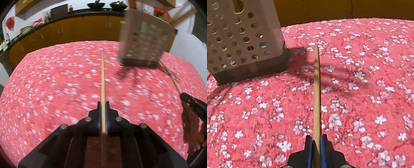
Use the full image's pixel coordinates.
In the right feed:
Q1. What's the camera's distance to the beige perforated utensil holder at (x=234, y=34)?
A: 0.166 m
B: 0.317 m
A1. A: 0.166 m

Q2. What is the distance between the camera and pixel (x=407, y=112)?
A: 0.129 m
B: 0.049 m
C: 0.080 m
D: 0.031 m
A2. A: 0.129 m

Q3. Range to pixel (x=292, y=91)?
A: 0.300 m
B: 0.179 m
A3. B: 0.179 m

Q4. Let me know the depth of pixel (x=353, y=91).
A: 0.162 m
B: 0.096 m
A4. A: 0.162 m

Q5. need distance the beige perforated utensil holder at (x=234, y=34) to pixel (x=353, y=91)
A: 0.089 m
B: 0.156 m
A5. B: 0.156 m

